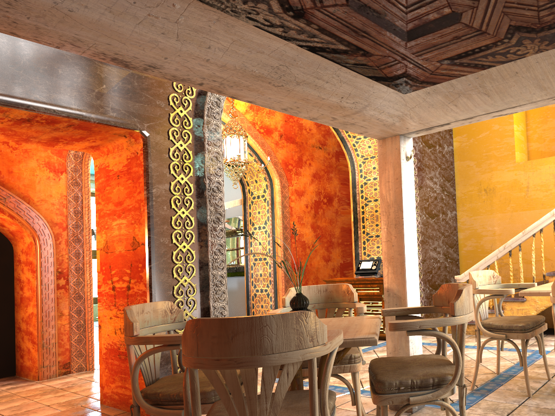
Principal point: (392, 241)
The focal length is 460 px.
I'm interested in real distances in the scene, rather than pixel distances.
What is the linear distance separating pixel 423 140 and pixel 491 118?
196 inches

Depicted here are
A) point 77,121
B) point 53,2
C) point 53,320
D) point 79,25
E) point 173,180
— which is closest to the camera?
point 53,2

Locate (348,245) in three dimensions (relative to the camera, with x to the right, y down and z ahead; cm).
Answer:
(-102, 10, 1164)

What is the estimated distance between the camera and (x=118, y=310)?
15.4 ft

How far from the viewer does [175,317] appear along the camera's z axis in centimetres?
331

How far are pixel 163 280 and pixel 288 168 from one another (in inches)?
237

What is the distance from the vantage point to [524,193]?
8789 millimetres

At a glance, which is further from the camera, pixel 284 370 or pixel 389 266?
pixel 389 266

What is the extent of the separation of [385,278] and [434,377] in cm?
159

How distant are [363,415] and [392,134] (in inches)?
97.7

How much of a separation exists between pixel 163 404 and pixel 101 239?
2.99m

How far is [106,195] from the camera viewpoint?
4.87m

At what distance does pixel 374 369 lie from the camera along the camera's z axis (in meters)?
2.95

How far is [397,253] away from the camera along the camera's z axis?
4135 millimetres

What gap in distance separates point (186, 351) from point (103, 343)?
3665 millimetres

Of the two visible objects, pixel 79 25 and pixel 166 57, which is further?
pixel 166 57

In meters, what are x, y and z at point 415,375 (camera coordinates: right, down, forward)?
(0.18, 0.80, 2.77)

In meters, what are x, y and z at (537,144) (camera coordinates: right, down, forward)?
(2.99, -1.97, 9.39)

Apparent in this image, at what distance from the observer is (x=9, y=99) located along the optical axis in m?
3.56

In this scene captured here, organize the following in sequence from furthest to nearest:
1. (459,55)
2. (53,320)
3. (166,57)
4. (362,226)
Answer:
(362,226)
(53,320)
(459,55)
(166,57)

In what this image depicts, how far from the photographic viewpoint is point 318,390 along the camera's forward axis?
99.6 inches

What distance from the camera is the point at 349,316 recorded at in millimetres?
4024

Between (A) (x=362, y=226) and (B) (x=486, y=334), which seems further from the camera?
(A) (x=362, y=226)
